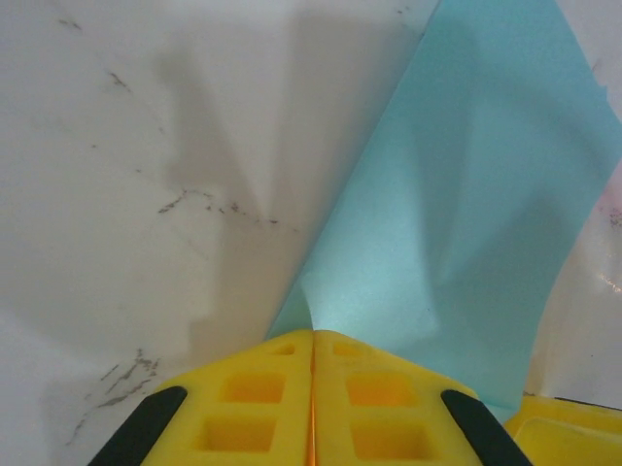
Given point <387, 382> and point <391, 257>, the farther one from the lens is point <391, 257>.
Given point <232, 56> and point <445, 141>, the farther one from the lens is point <445, 141>.
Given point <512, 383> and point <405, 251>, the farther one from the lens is point <512, 383>.
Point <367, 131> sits 87 millimeters from the camera.
